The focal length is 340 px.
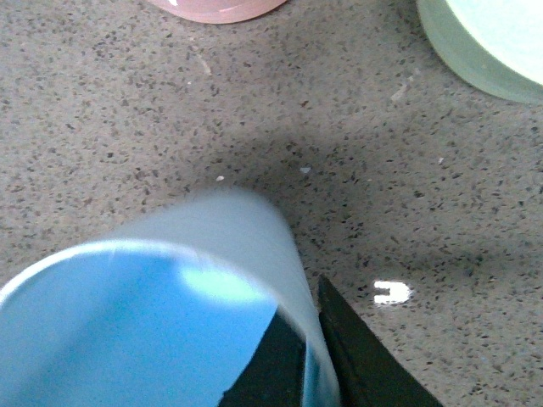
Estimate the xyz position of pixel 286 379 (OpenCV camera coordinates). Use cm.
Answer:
(0.3, 3.1, 6.1)

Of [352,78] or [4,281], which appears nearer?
[352,78]

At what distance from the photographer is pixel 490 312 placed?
0.138 metres

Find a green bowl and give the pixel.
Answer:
[492,43]

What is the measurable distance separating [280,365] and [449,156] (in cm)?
11.4

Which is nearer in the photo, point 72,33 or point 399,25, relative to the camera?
point 399,25

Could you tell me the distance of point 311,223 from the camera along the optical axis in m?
0.146

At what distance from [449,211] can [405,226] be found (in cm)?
1.9

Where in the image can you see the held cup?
(160, 322)

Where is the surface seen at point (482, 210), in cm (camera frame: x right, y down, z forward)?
(8.6, 0.1, 13.6)

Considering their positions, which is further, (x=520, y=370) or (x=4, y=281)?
(x=4, y=281)

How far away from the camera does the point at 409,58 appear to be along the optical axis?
137 mm

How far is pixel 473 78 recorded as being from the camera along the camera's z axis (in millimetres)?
121

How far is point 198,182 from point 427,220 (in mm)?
99

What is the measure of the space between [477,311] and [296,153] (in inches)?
3.93

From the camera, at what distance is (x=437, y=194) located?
0.138m

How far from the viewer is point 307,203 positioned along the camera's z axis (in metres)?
0.145

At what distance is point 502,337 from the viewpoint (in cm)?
13.8

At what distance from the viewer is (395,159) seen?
14.0 cm
